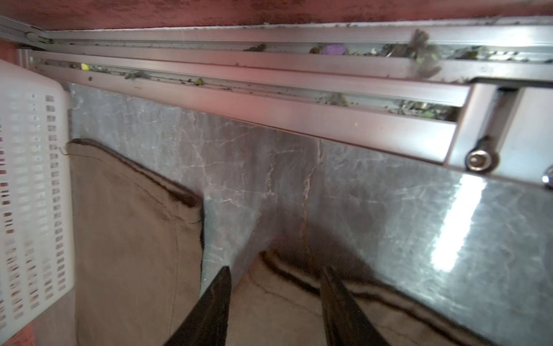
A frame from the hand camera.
Find which of the spot at <339, 212> and the spot at <214, 292> lies farther from the camera.
Answer: The spot at <339, 212>
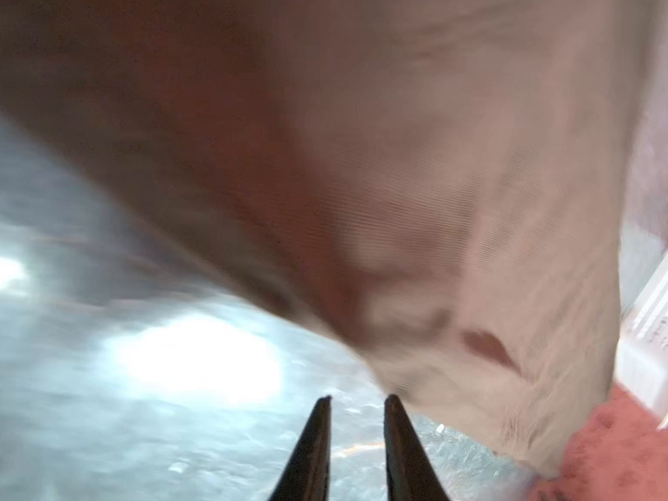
Find which of the spot at <271, 13> and the spot at <504, 483> lies farther from the camera.
Answer: The spot at <504, 483>
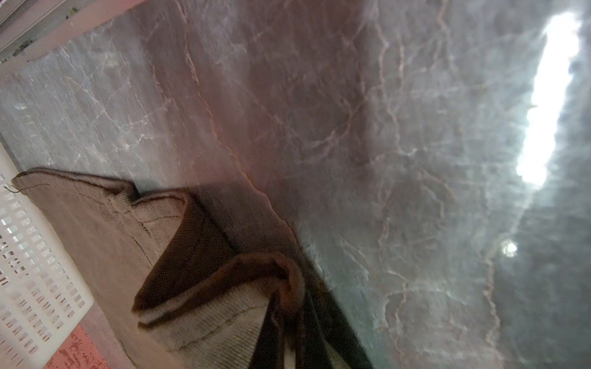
Find which of the spot at <123, 210> and the spot at <271, 177> lies farther from the camera.
Answer: The spot at <123, 210>
